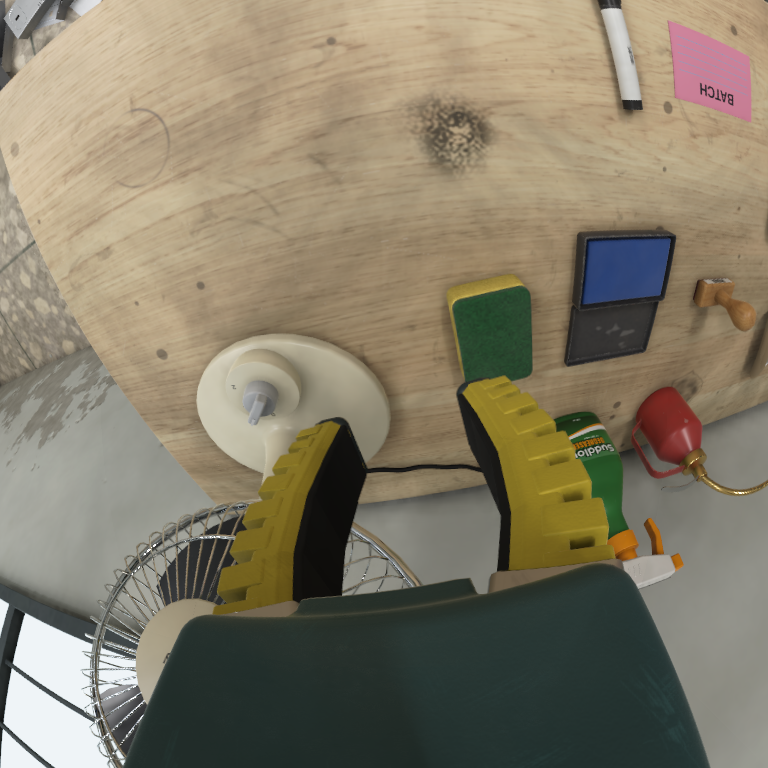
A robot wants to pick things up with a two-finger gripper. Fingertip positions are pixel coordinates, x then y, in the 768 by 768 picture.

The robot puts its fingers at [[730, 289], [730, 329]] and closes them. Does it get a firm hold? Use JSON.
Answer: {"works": true}

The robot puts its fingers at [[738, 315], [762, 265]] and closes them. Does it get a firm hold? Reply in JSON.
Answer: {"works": false, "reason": "slips"}

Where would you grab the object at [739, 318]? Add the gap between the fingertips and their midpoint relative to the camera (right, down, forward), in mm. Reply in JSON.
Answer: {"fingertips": [[728, 326], [741, 287]], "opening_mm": 50, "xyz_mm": [377, -82, 251]}

